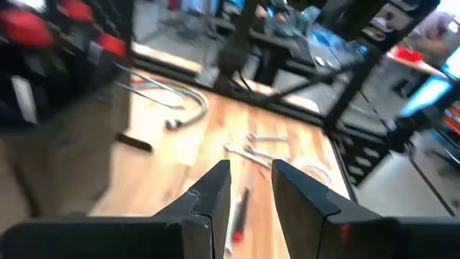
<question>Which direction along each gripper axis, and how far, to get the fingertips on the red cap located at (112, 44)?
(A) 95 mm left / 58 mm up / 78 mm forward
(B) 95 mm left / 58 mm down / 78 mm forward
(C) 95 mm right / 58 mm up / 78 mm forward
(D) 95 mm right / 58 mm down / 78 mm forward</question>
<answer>(A)</answer>
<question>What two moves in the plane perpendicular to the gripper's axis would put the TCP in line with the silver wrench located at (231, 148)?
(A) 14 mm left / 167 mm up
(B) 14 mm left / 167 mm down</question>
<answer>(B)</answer>
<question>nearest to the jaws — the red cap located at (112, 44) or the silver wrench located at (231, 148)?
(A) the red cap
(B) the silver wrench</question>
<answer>(A)</answer>
